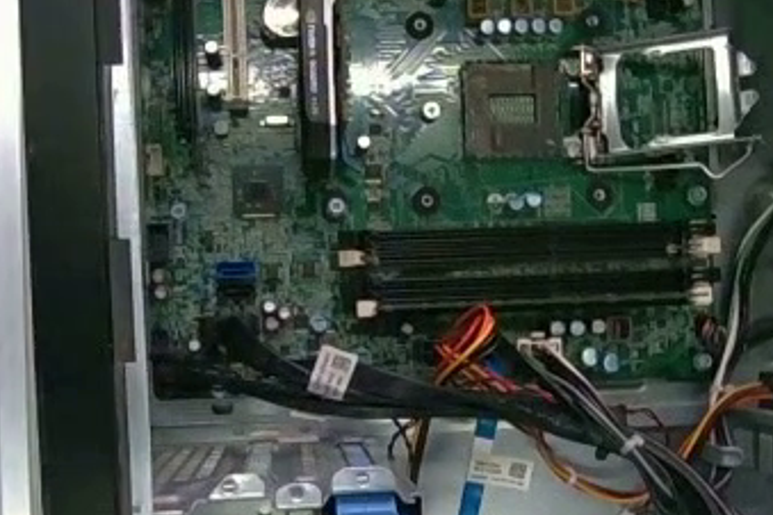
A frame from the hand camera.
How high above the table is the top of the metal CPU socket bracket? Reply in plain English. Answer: The top of the metal CPU socket bracket is 3.7cm above the table.
